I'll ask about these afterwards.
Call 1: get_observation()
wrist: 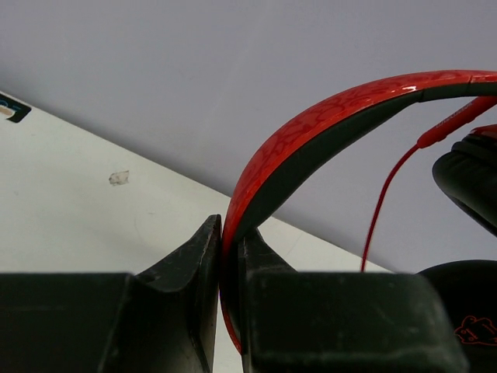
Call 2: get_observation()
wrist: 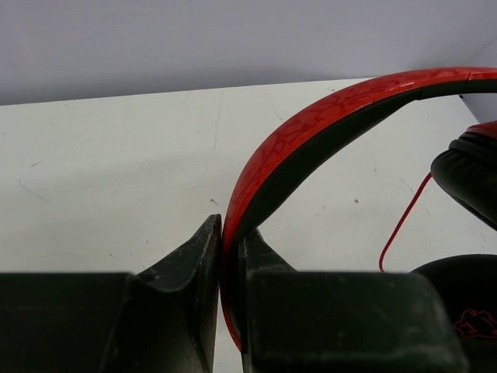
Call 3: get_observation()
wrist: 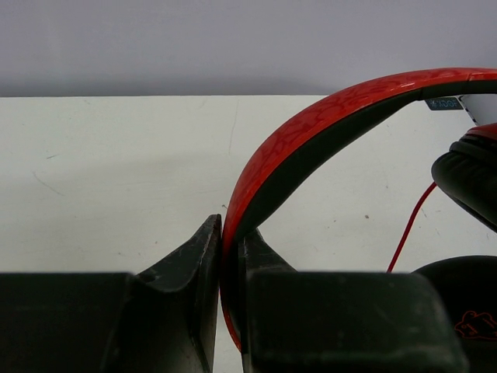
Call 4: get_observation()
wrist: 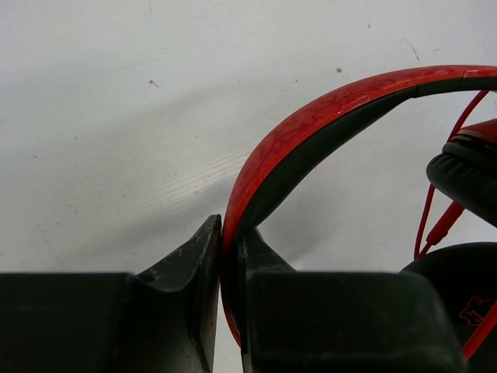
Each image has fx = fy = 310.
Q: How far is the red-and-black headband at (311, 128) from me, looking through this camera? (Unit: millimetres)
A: 102 millimetres.
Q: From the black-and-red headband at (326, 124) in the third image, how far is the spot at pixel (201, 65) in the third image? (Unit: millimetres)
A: 333 millimetres.
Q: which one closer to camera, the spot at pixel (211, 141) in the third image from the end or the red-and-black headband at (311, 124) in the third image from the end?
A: The red-and-black headband at (311, 124) in the third image from the end.
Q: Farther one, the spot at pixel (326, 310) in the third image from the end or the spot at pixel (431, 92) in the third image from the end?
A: The spot at pixel (431, 92) in the third image from the end.
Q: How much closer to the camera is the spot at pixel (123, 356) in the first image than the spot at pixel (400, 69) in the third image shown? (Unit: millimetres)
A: 482 millimetres.
